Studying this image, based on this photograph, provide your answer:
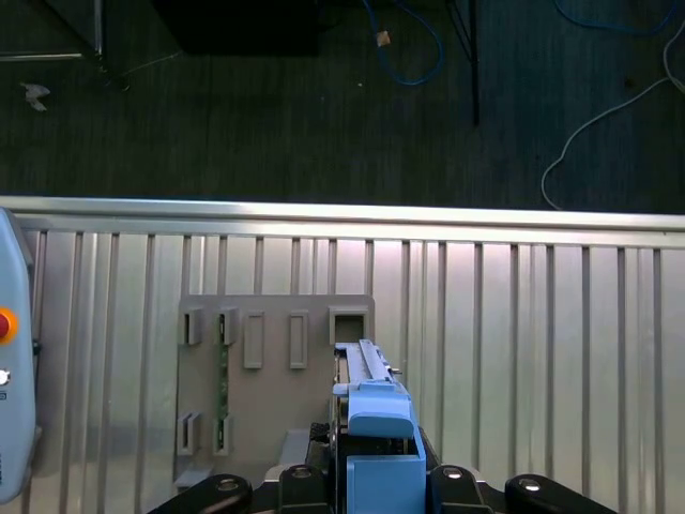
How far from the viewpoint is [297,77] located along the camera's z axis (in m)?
1.31

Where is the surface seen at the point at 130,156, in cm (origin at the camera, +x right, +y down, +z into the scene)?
(-65.3, -32.3, 128.9)

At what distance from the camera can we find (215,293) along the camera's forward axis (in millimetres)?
455

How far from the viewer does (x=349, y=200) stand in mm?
1285

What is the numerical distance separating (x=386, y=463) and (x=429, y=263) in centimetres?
36.1

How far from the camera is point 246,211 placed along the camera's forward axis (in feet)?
1.51

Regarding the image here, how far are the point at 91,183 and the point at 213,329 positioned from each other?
1099mm

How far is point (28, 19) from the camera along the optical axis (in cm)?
129.2

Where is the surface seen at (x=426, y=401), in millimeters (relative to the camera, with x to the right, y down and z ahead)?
(90, 149, 453)

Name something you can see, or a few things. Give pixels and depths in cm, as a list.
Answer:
- dark floor [268,106]: 130.3 cm

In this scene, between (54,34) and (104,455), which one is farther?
(54,34)

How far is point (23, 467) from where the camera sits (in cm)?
40.6

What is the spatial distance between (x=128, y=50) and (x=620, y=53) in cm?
155.1

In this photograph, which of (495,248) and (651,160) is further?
(651,160)

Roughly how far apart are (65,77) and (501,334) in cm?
148.8

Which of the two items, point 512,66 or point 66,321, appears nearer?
point 66,321

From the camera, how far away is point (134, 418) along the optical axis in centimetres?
44.9

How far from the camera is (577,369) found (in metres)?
0.46
